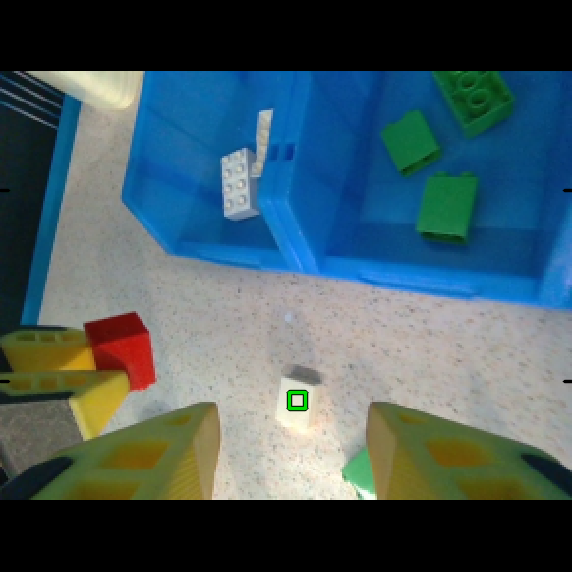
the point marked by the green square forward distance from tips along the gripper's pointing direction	15.4 centimeters
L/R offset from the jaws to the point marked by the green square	Right by 0.6 centimeters
